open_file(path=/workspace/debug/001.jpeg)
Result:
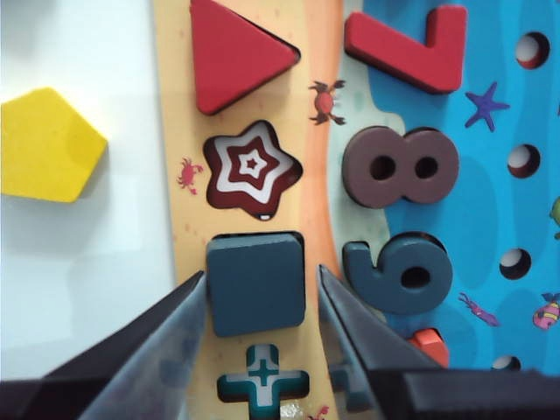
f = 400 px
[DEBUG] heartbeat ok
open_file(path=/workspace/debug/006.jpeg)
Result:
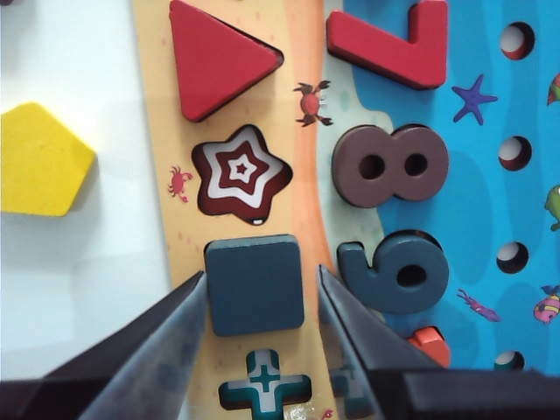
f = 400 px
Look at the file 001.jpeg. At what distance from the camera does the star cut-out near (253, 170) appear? ~142 mm
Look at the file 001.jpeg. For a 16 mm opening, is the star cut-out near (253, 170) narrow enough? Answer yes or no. no
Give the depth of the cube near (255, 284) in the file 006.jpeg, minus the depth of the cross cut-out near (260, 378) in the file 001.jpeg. -22 mm
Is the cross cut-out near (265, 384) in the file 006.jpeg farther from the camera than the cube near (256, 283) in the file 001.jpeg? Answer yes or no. yes
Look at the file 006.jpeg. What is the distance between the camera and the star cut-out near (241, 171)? ~142 mm
